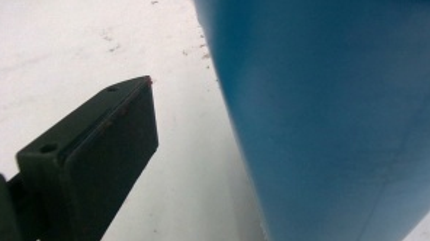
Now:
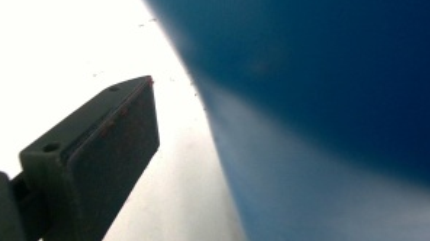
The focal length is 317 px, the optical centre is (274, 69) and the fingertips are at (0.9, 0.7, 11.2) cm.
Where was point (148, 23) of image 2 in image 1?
[161, 0]
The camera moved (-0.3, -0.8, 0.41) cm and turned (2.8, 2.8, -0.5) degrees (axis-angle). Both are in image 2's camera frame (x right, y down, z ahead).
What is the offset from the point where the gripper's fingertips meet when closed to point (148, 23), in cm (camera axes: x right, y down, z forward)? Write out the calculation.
In image 1: (161, 0)
Lens distortion: small
Without the rotation = (161, 0) rotated by (-2.8, -2.8, 0.5) degrees = (145, 14)
Disparity in y = 14 - 23 = -9 px, too small to triangulate
Estimated depth: about 24.8 cm
Right of the camera = (x - centre x) * depth / focal length = (148 - 274) * 24.8 / 317 = -9.9 cm
Down from the camera = (y - centre y) * depth / focal length = (23 - 69) * 24.8 / 317 = -3.6 cm
Offset = (right, down, depth) - fingertips = (-9.9, -3.6, 24.8) - (0.9, 0.7, 11.2) = (-10.8, -4.3, 13.6) cm
Is that point where the fingertips would close? no
